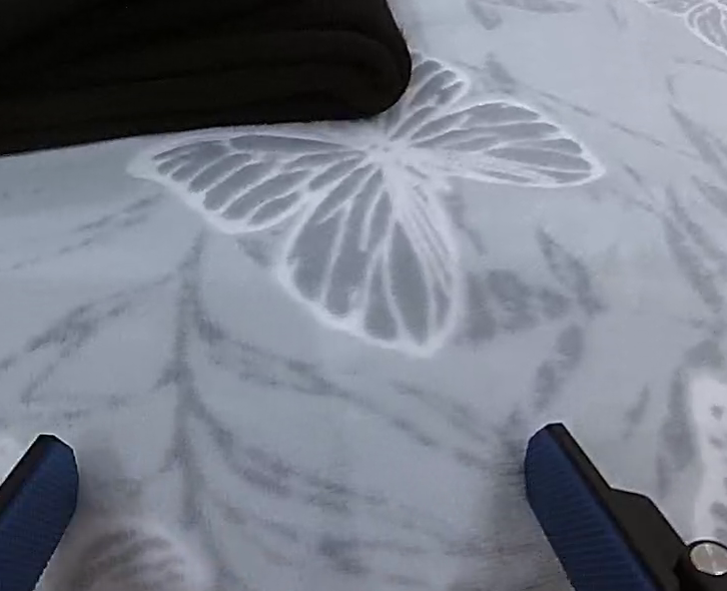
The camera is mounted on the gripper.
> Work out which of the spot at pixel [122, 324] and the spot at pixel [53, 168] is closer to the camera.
spot at pixel [122, 324]
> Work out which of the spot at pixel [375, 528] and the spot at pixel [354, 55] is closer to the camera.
spot at pixel [375, 528]
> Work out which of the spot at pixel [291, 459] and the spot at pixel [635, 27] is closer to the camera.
spot at pixel [291, 459]
